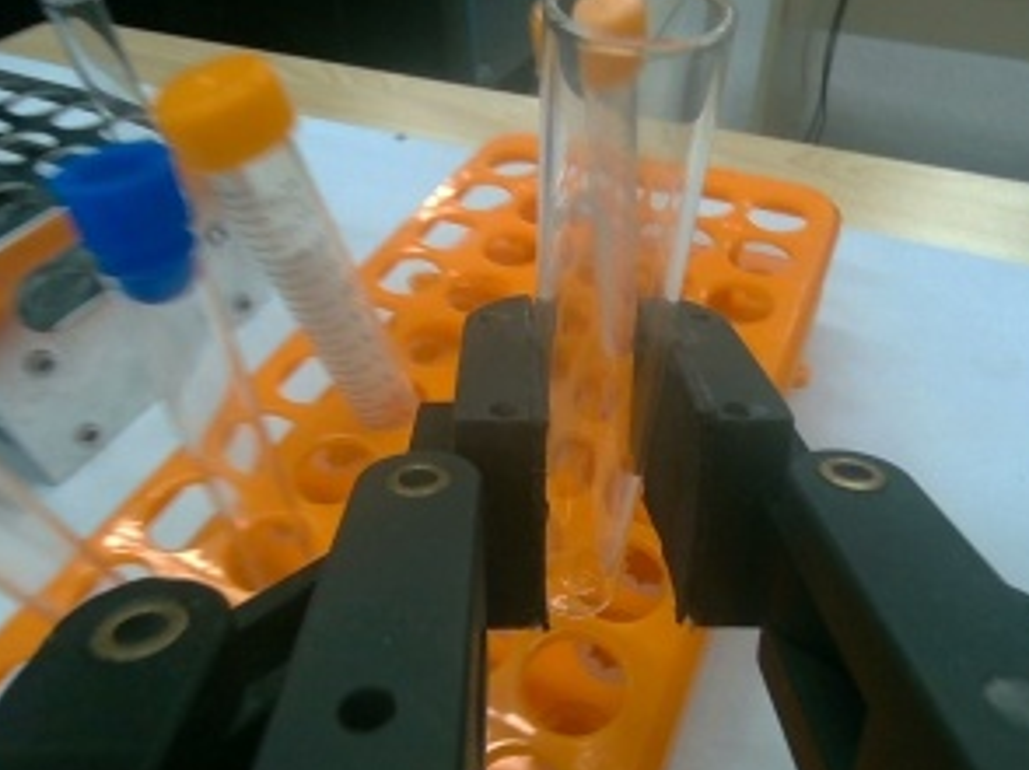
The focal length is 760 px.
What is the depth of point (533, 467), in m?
0.076
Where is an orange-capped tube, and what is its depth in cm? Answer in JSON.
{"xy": [222, 106], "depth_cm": 11.8}
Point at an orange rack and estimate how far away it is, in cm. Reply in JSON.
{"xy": [589, 680], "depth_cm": 13.5}
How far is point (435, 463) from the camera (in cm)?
7.4
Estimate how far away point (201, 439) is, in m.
0.139
